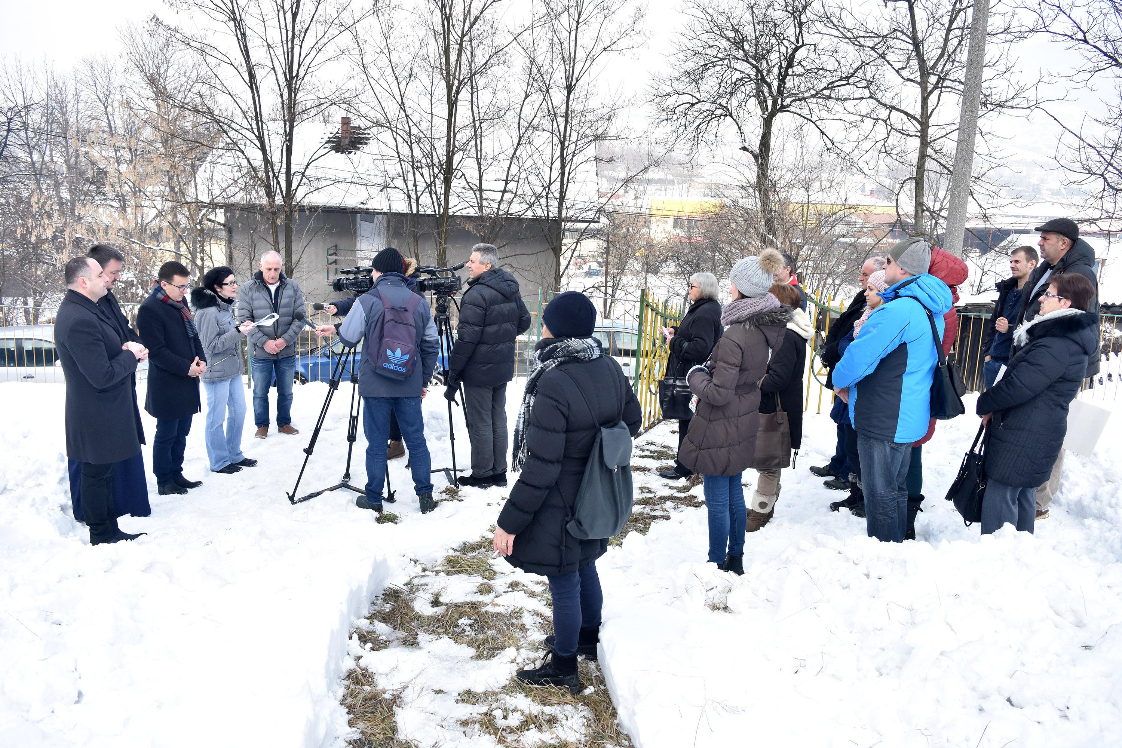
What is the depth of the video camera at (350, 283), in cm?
512.5
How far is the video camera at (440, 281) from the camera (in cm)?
515.2
